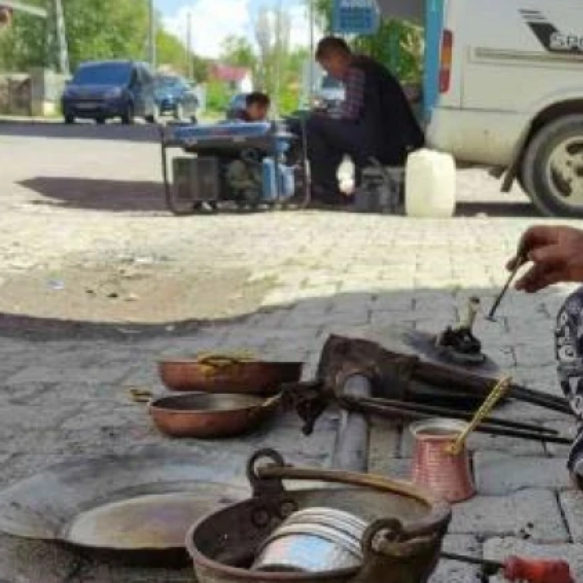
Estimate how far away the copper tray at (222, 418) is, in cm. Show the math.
Edge pixels: (148, 410), (273, 414)
Physical size ≈ 34.2 cm
Apparent size = √((273 − 148)² + (414 − 410)²) = 125 px
Focal length ≈ 1200 px
Depth = focal length × physical size ÷ apparent size = 1200 × 34.2 ÷ 125 = 328.3 cm
